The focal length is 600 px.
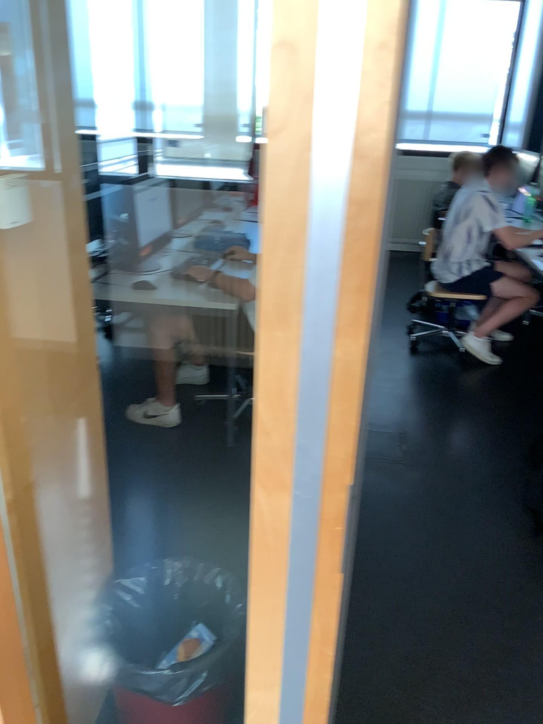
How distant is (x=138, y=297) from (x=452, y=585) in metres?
1.76

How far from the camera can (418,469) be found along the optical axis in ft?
9.10

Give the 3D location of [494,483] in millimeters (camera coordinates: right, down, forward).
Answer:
(1008, 582, 2701)

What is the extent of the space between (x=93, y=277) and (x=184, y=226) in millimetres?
1314

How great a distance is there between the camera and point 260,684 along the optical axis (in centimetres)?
91

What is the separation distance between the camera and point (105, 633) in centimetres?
149

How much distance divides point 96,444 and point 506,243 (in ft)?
11.3

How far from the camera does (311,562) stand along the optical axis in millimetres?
804

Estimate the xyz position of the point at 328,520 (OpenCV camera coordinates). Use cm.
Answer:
(8, 22, 79)

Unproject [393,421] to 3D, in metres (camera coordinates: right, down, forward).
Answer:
(0.65, 0.36, 3.19)

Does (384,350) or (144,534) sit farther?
(384,350)

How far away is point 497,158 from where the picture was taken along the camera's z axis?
13.0 ft

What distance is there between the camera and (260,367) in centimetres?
69

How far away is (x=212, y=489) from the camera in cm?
258

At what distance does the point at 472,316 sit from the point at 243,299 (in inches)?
83.0

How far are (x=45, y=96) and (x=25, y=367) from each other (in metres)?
0.49

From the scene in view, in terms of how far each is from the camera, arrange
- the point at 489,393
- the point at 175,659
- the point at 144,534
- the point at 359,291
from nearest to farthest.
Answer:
the point at 359,291 → the point at 175,659 → the point at 144,534 → the point at 489,393

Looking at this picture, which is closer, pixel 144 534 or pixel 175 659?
pixel 175 659

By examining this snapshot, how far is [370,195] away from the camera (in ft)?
2.02

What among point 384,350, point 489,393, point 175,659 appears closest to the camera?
point 175,659

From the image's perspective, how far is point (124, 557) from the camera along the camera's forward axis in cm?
169

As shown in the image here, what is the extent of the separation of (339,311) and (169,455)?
227 centimetres

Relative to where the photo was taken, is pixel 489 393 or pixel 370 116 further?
pixel 489 393
